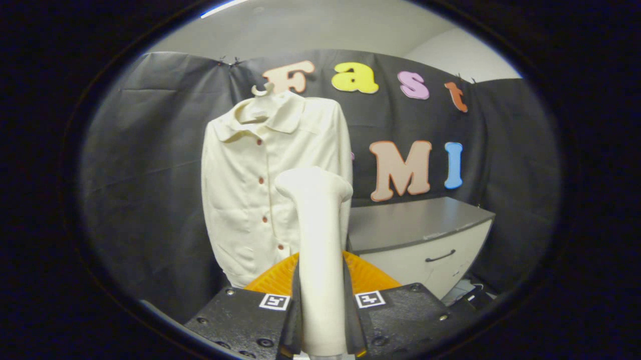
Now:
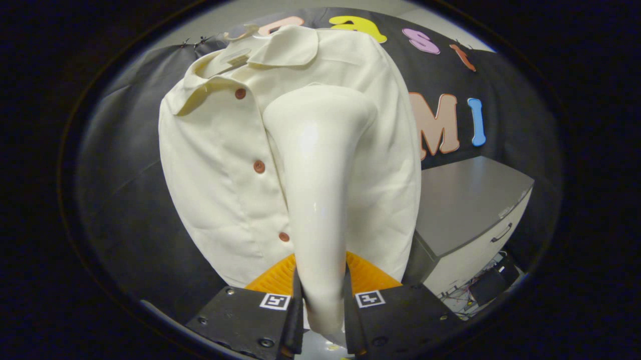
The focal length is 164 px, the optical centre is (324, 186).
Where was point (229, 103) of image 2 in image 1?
[253, 145]
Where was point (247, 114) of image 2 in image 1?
[260, 154]
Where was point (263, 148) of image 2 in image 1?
[265, 172]
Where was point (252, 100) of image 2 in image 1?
[264, 147]
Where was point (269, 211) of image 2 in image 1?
[261, 204]
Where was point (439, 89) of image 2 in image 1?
[415, 136]
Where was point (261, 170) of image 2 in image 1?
[261, 182]
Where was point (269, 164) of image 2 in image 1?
[266, 180]
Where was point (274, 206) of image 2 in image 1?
[264, 201]
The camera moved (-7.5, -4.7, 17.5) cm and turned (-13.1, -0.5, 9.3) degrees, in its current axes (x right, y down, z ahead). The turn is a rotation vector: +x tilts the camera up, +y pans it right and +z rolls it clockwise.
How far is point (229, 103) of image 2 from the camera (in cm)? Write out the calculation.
Same point in image 1: (253, 145)
Lens distortion: too large to triangulate
Estimated depth ≈ 13.6 cm
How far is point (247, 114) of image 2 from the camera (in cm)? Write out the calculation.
Same point in image 1: (260, 154)
Lens distortion: too large to triangulate
Estimated depth ≈ 14.1 cm
